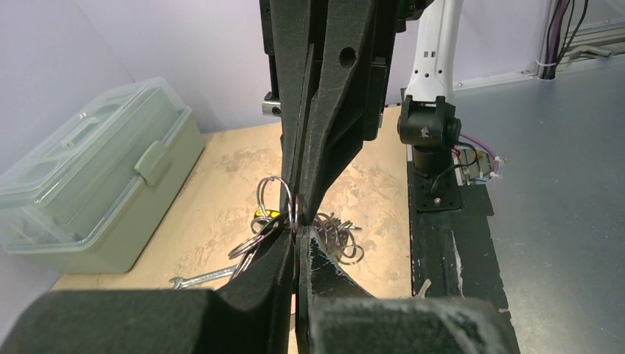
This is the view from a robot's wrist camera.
Which is the closer of the two, the spot at pixel column 351, row 94 or the spot at pixel column 233, row 209? Answer: The spot at pixel column 351, row 94 is closer.
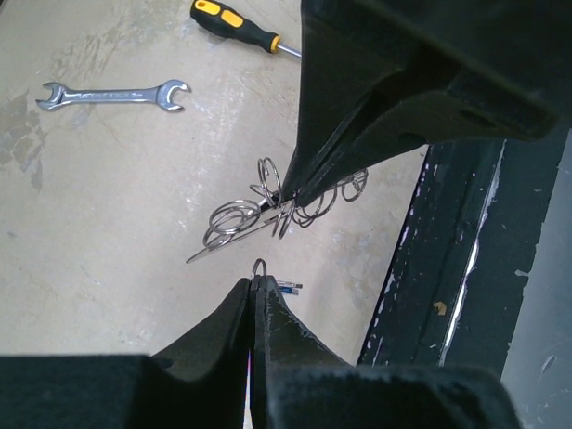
Which is the closer of the two, the spot at pixel column 142, row 188 or the spot at pixel column 236, row 333? Answer: The spot at pixel column 236, row 333 is closer.
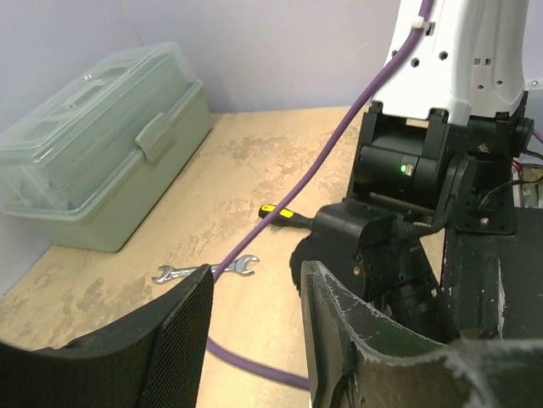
Which is the closer of the two, the spot at pixel column 133, row 22 or the spot at pixel column 176, row 144? Answer: The spot at pixel column 176, row 144 is closer.
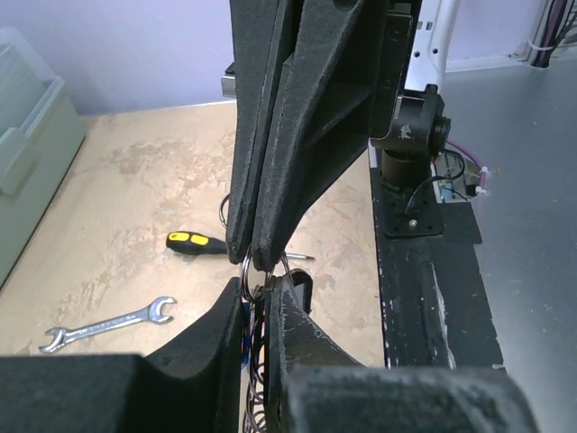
Which is the closer of the two, the spot at pixel column 421, row 184 or the spot at pixel column 341, row 356? Answer: The spot at pixel column 341, row 356 is closer.
